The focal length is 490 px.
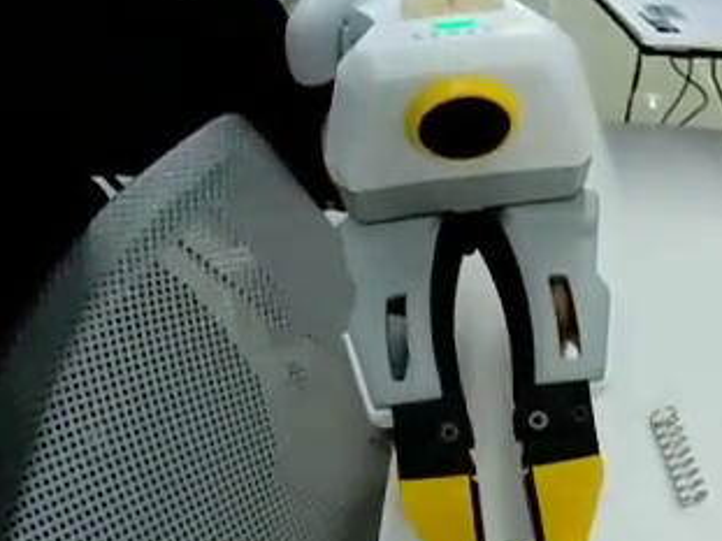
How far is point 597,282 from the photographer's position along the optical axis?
0.443 feet

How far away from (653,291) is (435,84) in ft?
0.822

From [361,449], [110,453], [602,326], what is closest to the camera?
[602,326]

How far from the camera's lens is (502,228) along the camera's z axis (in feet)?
0.479

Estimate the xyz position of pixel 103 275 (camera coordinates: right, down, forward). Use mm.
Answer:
(-105, -3, 179)

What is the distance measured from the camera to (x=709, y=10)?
304mm

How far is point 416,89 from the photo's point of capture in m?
0.104

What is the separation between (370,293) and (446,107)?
0.064m

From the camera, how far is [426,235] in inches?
5.90

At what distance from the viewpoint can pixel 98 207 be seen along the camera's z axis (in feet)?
0.606

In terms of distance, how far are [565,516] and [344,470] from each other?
0.542 ft

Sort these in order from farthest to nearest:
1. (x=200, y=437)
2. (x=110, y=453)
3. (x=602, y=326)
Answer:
(x=200, y=437), (x=110, y=453), (x=602, y=326)

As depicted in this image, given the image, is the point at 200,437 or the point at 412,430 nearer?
the point at 412,430

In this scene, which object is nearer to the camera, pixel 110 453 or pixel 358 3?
pixel 358 3

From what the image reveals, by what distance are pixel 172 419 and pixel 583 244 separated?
0.554 ft

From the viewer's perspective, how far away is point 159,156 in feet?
0.712

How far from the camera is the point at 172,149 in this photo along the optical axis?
0.209 meters

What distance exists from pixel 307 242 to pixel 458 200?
143 millimetres

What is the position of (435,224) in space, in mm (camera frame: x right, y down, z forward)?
(22, -14, 150)

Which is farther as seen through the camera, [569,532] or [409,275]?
[409,275]

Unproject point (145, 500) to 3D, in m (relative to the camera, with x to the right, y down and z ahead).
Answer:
(-0.090, 0.081, 0.165)

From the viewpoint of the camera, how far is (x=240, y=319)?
232 millimetres

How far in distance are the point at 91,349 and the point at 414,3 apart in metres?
0.157
